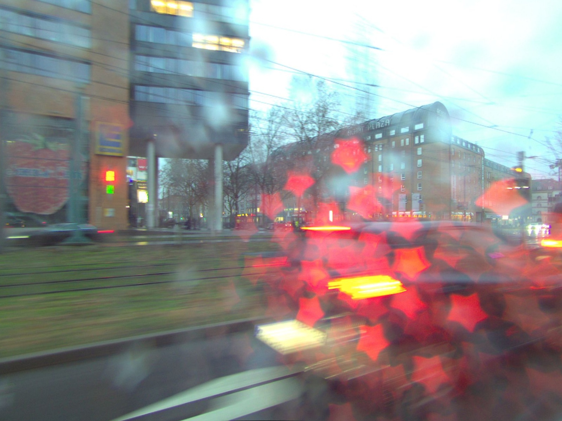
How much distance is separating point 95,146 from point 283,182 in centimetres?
2531

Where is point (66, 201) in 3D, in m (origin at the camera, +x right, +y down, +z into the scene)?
(-19.58, -0.83, 30.73)

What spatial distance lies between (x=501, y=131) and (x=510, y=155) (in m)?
1.21

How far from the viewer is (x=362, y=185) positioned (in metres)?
7.44

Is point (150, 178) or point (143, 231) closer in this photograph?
point (143, 231)

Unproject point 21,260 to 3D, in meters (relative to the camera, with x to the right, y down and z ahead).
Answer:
(-9.61, 1.76, 12.39)

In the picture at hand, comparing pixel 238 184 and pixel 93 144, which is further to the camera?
pixel 238 184

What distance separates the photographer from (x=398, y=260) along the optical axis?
8.91 feet

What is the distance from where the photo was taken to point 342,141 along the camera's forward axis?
7623 millimetres

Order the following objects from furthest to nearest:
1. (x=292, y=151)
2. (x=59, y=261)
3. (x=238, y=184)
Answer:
(x=238, y=184)
(x=292, y=151)
(x=59, y=261)

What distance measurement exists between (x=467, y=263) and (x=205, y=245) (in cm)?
1570

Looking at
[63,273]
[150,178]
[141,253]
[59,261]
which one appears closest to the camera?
[63,273]

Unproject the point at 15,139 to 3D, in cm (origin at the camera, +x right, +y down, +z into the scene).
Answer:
(-2275, -590, 2880)

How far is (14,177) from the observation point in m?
28.7

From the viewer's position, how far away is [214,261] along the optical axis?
12247mm

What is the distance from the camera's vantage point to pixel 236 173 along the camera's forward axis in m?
56.5

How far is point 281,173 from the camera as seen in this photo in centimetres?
4559

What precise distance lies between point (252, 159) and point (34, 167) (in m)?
33.8

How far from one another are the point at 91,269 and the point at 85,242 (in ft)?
19.4

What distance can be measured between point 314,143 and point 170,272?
139 ft

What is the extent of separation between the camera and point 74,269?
10401mm

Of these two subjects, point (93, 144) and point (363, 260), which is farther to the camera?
point (93, 144)

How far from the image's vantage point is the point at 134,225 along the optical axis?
36562 millimetres
